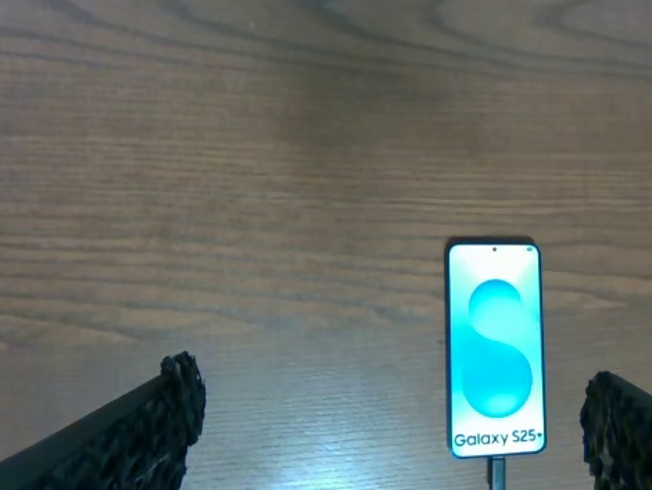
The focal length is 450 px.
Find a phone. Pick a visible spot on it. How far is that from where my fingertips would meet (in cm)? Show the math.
Where the fingertips would meet: at (388, 400), depth ≈ 9.5 cm
Phone: at (493, 265), depth ≈ 34.2 cm
Forward = object depth − fingertip depth = 34.2 − 9.5 = 24.7 cm
Right of the fingertips ≈ 7.7 cm
Down from the fingertips ≈ -1.5 cm
Straight-line distance = √(forward² + right² + down²) = √(24.7² + 7.7² + (-1.5)²) = 25.9 cm
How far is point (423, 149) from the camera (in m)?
0.351
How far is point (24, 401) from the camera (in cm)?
28.7
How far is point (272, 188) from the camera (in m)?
0.328
